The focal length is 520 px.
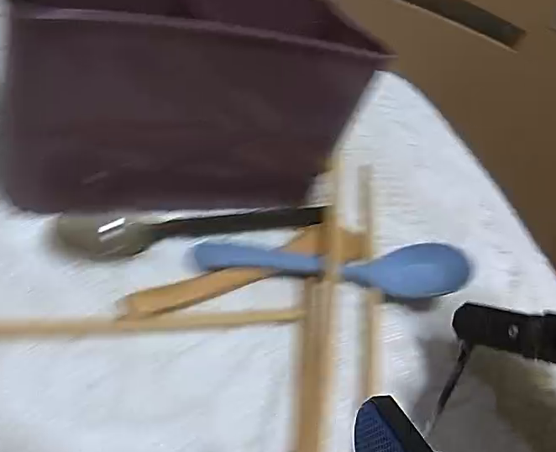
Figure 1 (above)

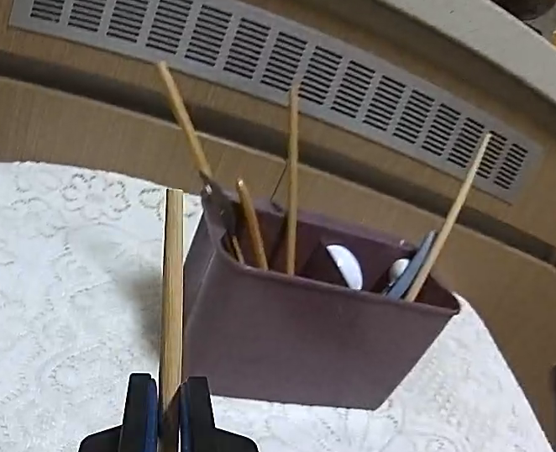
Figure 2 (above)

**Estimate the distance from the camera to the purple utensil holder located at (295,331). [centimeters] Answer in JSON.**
{"value_cm": 31.2}

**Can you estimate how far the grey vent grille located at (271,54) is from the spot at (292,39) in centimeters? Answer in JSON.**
{"value_cm": 2.5}

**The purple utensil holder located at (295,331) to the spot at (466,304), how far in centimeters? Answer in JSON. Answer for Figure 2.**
{"value_cm": 39.4}

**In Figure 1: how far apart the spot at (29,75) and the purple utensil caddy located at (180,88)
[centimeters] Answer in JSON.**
{"value_cm": 6.2}

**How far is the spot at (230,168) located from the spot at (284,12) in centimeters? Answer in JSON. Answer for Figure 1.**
{"value_cm": 10.4}

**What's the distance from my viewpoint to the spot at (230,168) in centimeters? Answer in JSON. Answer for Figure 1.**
{"value_cm": 25.6}

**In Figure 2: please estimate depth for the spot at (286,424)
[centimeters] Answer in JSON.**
{"value_cm": 33.3}

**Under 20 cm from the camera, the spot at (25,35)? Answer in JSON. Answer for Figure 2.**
{"value": false}

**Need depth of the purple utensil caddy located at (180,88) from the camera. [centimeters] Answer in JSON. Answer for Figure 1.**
{"value_cm": 20.8}

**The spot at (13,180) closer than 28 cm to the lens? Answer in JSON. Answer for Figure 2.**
{"value": false}

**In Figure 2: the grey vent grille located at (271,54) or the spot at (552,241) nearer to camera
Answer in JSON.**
{"value": "grey vent grille located at (271,54)"}

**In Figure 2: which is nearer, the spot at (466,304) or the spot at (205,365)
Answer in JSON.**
{"value": "spot at (205,365)"}

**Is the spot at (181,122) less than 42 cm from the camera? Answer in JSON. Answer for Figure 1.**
{"value": true}

